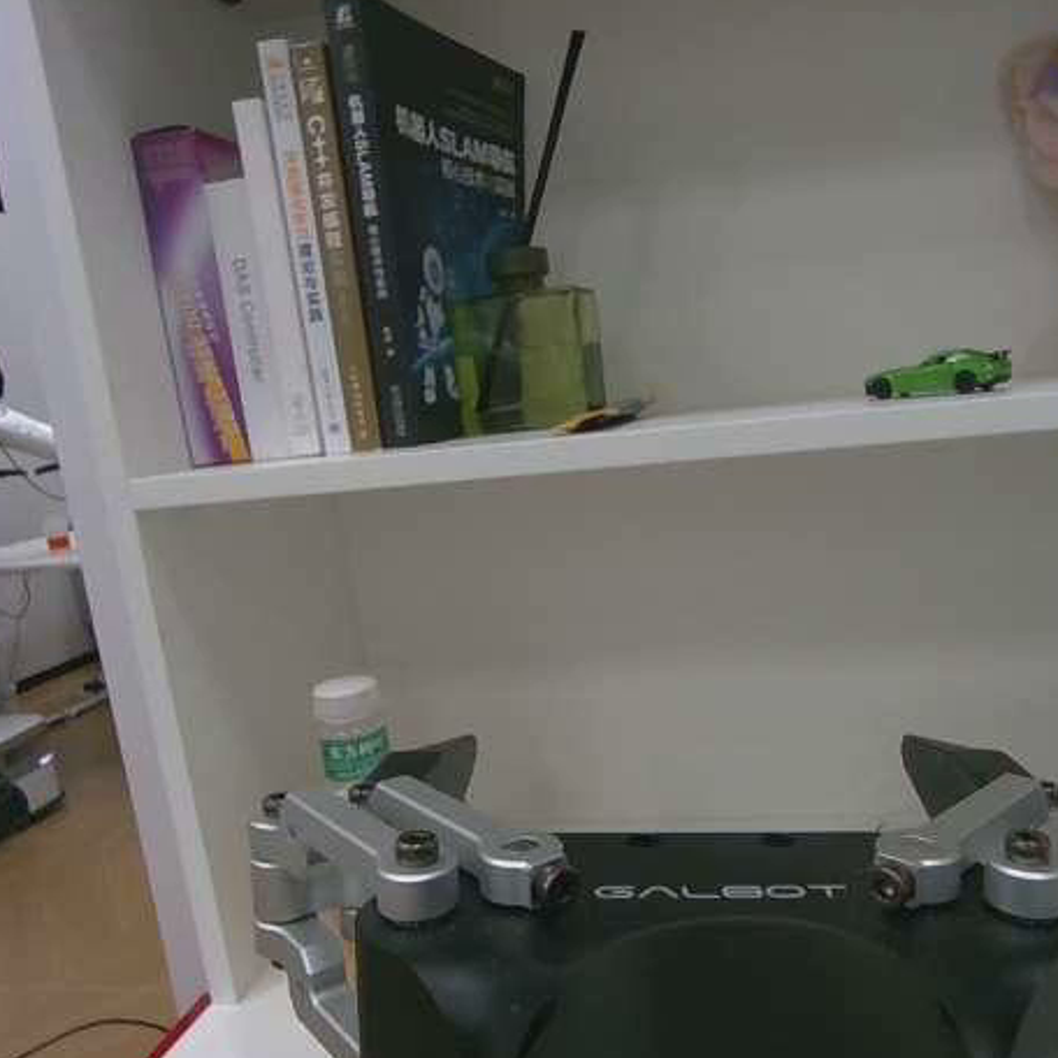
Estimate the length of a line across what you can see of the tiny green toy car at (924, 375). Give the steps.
True size ≈ 7.8 cm
Opposite edges: (868, 380), (1011, 368)
Size in pixels = √((1011 − 868)² + (380 − 368)²) = 144 px
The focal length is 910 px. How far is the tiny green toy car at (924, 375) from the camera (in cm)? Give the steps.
Depth = focal length × true size / size in pixels = 910 × 7.8 / 144 = 49.3 cm
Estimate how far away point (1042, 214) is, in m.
0.64
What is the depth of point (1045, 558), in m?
0.68
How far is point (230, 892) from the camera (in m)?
0.59
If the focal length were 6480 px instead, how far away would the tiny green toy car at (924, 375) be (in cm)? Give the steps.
Depth = focal length × true size / size in pixels = 6480 × 7.8 / 144 = 351.0 cm
